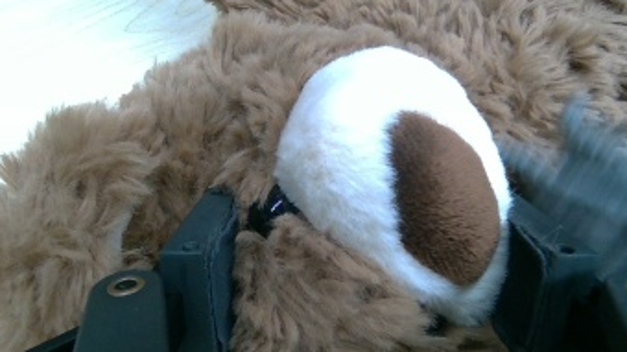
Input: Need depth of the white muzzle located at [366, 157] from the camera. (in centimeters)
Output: ~8.3cm
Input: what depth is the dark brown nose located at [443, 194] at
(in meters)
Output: ~0.081m
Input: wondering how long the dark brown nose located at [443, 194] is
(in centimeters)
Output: ~3.4cm
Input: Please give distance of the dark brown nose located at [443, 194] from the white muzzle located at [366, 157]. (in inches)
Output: ~0.7in
